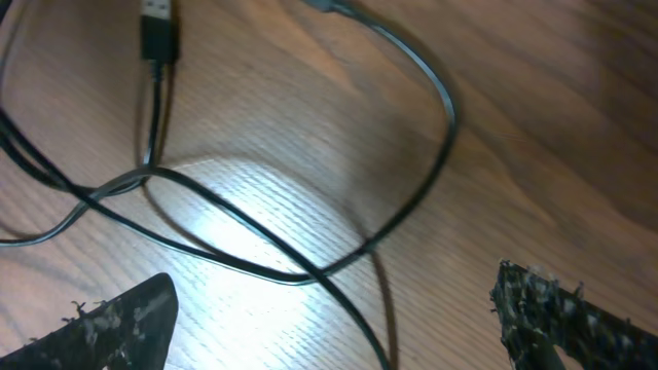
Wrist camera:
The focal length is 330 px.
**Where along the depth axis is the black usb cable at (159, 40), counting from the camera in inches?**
6.7 inches.

